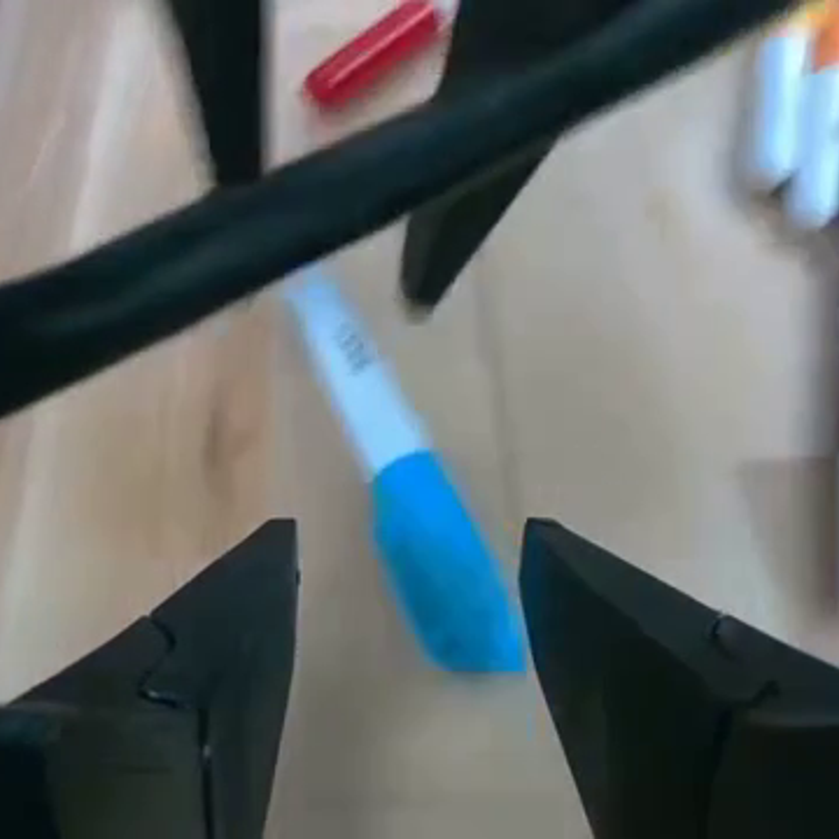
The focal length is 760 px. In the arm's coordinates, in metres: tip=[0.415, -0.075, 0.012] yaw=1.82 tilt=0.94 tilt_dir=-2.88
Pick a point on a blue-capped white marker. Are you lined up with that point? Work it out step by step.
Blue-capped white marker: at (399, 499)
Where the gripper would land if it went straight down: (411, 587)
Gap right in the image ≈ -0.002 m
Gap up in the image ≈ 0.014 m
Image right, in the arm's axes = (cos(yaw), sin(yaw)) = (cos(1.82), sin(1.82)) = (-0.247, 0.969)
Image up, in the arm's axes = (-sin(yaw), cos(yaw)) = (-0.969, -0.247)
Move = gap right × image right + gap up × image up = -0.002 × (-0.247, 0.969) + 0.014 × (-0.969, -0.247) = (-0.013, -0.005) m
Goal = tip + move = (0.415, -0.075) + (-0.013, -0.005) = (0.402, -0.080) m
Length of the move = √((-0.013)² + (-0.005)²) = 0.014 m
Lined up (within 0.02 m)? 0.014 < 0.02, so yes
